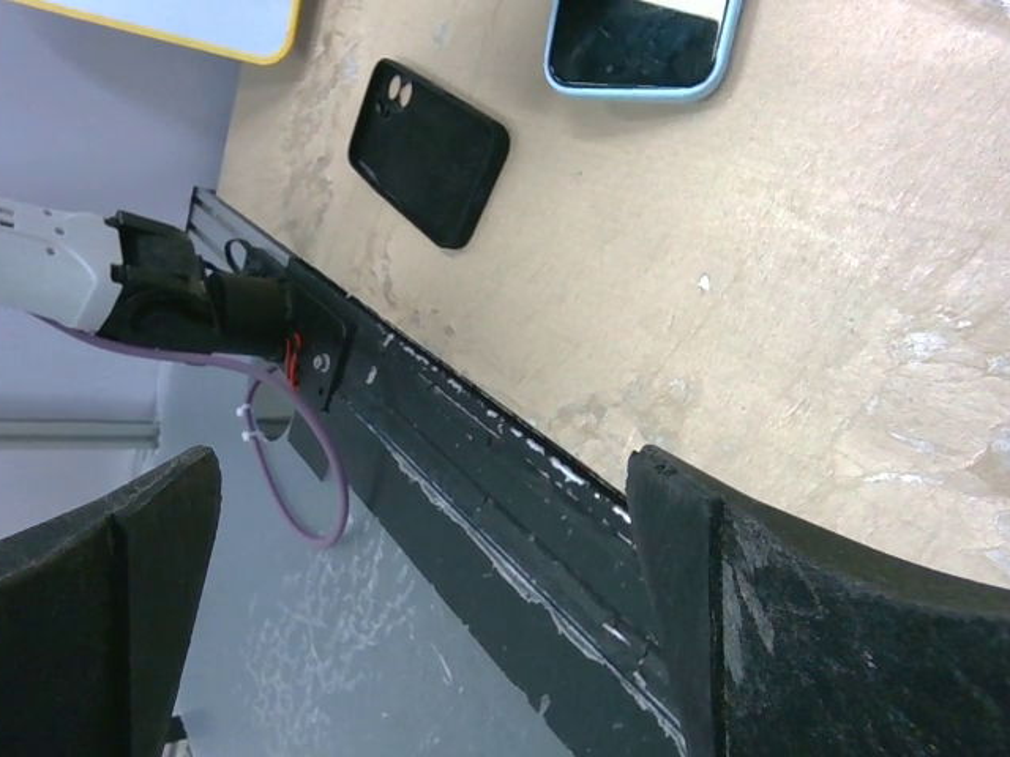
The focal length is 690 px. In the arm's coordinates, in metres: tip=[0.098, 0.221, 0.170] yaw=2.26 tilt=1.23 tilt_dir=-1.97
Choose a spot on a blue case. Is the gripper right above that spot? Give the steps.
Blue case: at (597, 93)
Spot straight below the gripper: (788, 456)
Offset right in the picture ≈ -0.069 m
Offset up in the picture ≈ 0.162 m
Picture right, in the arm's axes = (cos(yaw), sin(yaw)) = (cos(2.26), sin(2.26)) = (-0.636, 0.772)
Picture up, in the arm's axes = (-sin(yaw), cos(yaw)) = (-0.772, -0.636)
Move = offset right * picture right + offset up * picture up = -0.069 * (-0.636, 0.772) + 0.162 * (-0.772, -0.636) = (-0.081, -0.156) m
New position = tip + move = (0.098, 0.221) + (-0.081, -0.156) = (0.017, 0.065) m
Length of the move = sqrt((-0.081)^2 + (-0.156)^2) = 0.176 m
Lined up (within 0.02 m)? 0.176 >= 0.02, so no
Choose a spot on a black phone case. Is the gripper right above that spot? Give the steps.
Black phone case: at (430, 149)
Spot straight below the gripper: (788, 456)
Offset right in the picture ≈ -0.201 m
Offset up in the picture ≈ 0.186 m
Picture right, in the arm's axes = (cos(yaw), sin(yaw)) = (cos(2.26), sin(2.26)) = (-0.636, 0.772)
Picture up, in the arm's axes = (-sin(yaw), cos(yaw)) = (-0.772, -0.636)
Move = offset right * picture right + offset up * picture up = -0.201 * (-0.636, 0.772) + 0.186 * (-0.772, -0.636) = (-0.016, -0.273) m
New position = tip + move = (0.098, 0.221) + (-0.016, -0.273) = (0.082, -0.052) m
Length of the move = sqrt((-0.016)^2 + (-0.273)^2) = 0.273 m
Lined up (within 0.02 m)? 0.273 >= 0.02, so no
